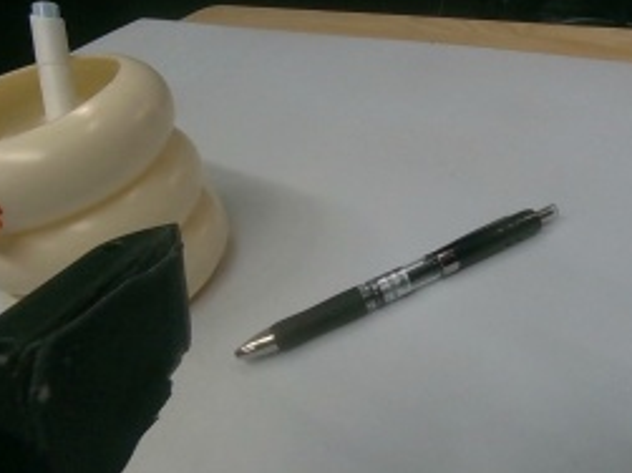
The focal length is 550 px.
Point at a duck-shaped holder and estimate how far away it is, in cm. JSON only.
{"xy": [54, 184], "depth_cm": 18.7}
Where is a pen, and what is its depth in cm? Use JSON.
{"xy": [399, 280], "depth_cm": 22.8}
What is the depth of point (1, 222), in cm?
18.5
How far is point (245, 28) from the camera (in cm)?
54.5
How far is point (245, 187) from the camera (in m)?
0.318
